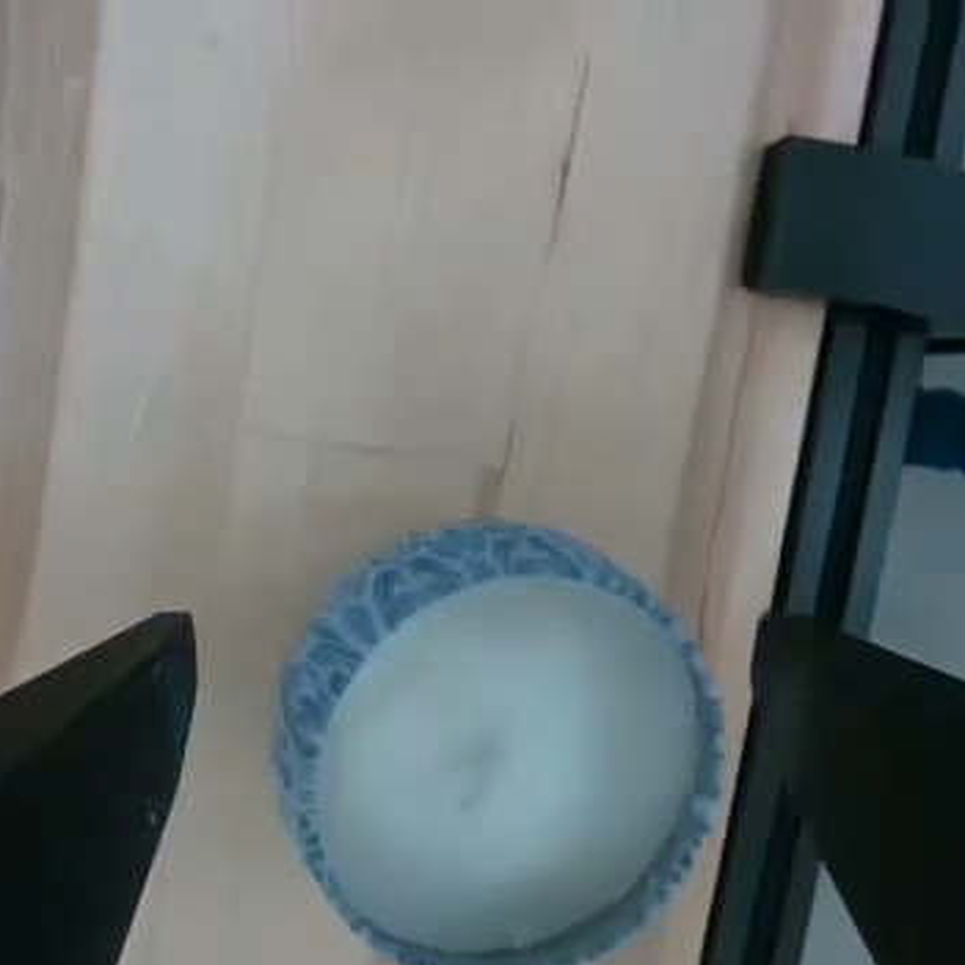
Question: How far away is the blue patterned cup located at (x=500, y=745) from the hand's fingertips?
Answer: 3.2 centimetres.

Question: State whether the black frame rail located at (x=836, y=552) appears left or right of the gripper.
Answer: Right.

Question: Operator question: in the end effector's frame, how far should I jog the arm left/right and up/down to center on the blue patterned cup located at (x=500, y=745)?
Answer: 0.5 centimetres right, 2.5 centimetres down.

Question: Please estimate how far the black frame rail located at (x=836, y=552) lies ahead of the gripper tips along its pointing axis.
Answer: 7.2 centimetres.

